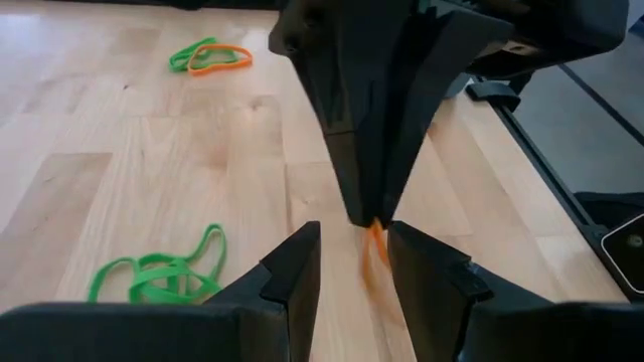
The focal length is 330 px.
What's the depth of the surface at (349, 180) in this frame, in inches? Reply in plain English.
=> The range from the camera to the surface at (349, 180) is 4.6 in.
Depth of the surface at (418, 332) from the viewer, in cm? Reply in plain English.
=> From the lens, the surface at (418, 332) is about 8.2 cm away.
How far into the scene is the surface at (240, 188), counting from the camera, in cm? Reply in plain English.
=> The surface at (240, 188) has a depth from the camera of 25.4 cm.
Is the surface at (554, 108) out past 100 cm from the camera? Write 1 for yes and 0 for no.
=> 1
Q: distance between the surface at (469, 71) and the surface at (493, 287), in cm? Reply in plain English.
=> Going straight from the surface at (469, 71) to the surface at (493, 287) covers 13.6 cm.
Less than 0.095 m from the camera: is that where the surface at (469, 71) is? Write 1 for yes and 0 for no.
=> 0
